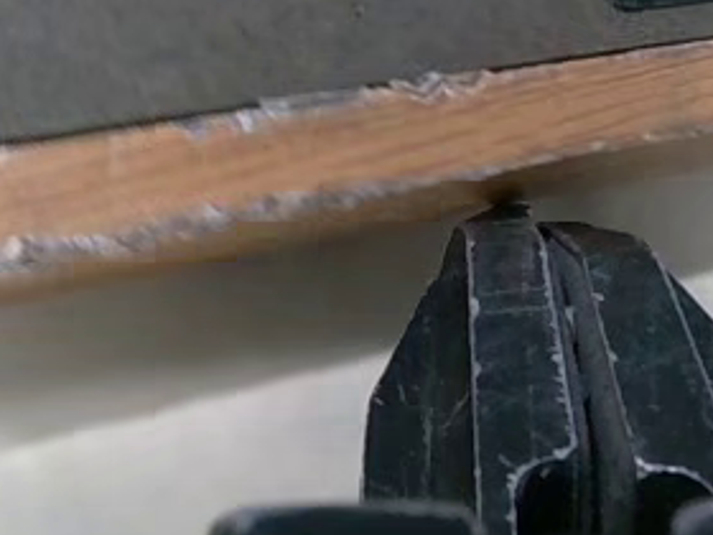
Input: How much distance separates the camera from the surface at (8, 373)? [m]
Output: Approx. 0.104 m.
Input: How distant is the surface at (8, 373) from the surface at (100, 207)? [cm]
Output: Approx. 2.4 cm.
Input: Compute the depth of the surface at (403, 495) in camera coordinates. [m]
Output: Approx. 0.072 m.
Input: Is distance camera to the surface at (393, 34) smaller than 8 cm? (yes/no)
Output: No.
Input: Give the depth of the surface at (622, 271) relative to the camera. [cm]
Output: Approx. 9.4 cm.
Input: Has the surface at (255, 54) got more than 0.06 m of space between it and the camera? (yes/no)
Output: Yes.
